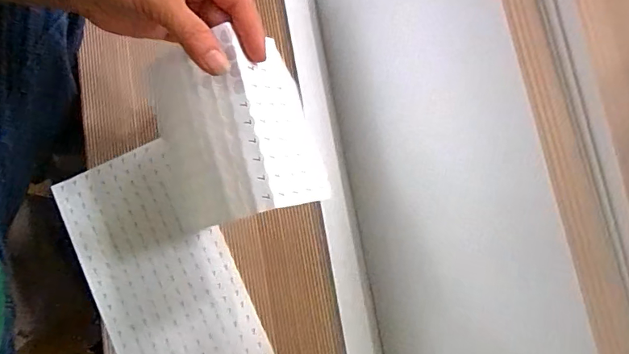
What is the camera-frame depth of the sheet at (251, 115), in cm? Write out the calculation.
Opposite edges: (216, 26), (264, 213)
Actual span across the line of sight ≈ 13.1 cm
Span in the image = √((264 − 216)² + (213 − 26)²) = 193 px
Focal length ≈ 470 px
Distance = focal length × actual span ÷ span in the image = 470 × 13.1 ÷ 193 = 31.9 cm
